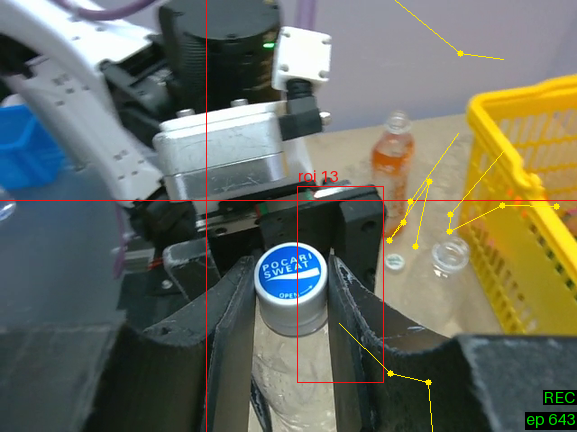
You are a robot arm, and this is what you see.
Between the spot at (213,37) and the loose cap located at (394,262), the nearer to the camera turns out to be the spot at (213,37).
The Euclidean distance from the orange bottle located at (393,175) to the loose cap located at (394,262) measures 15.0cm.
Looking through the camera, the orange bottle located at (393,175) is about 47.5cm away.
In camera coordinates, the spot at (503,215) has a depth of 40.0cm.
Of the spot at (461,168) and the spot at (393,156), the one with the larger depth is the spot at (461,168).
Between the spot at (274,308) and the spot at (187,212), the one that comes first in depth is the spot at (274,308).
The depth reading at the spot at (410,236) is 59.2cm.
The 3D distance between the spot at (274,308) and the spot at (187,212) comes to 52.4cm.
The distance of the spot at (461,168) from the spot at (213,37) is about 62.0cm.
